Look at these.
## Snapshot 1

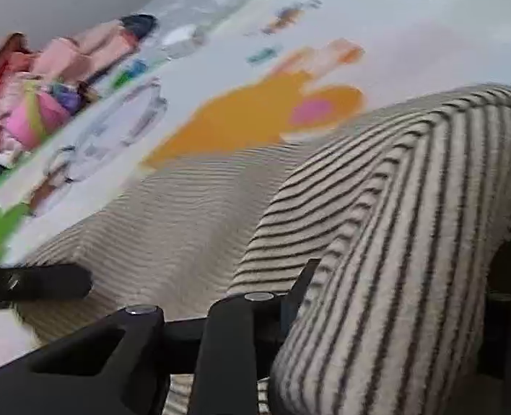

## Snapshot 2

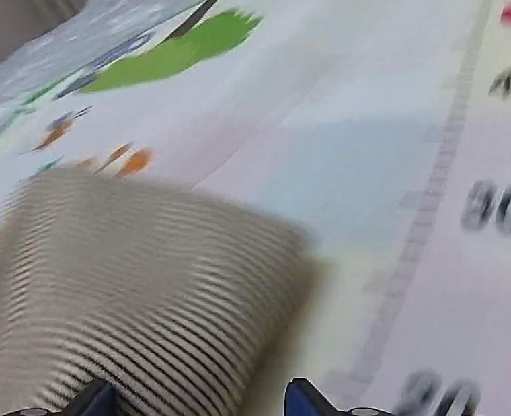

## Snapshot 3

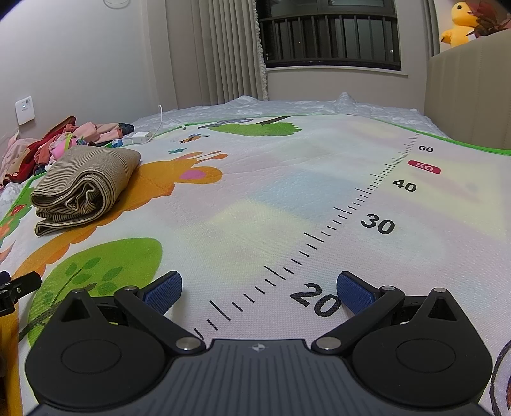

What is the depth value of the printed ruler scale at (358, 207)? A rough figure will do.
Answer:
22 cm
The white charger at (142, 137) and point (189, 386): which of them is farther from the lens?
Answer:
the white charger at (142, 137)
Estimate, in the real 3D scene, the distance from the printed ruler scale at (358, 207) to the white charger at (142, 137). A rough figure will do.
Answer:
67 cm
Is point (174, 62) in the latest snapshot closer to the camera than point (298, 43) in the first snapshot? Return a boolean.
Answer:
false
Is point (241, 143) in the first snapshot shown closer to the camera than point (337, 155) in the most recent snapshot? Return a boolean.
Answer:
false
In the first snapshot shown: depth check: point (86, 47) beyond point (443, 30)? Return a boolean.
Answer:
true
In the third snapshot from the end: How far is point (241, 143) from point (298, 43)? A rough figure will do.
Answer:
18 cm
